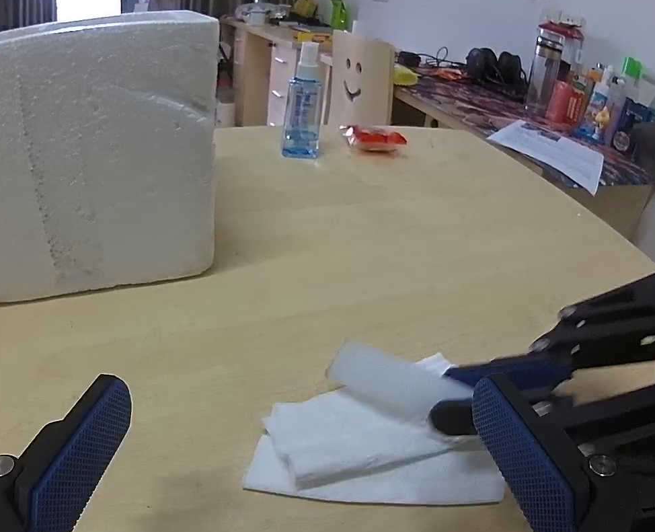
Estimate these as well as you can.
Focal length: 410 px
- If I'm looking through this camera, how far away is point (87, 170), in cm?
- 19 centimetres
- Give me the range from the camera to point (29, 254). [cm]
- 20 centimetres
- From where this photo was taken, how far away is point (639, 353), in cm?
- 14 centimetres
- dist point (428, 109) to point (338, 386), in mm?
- 754 millimetres
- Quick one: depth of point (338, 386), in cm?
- 21 centimetres
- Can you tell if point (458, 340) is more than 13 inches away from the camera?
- Nope
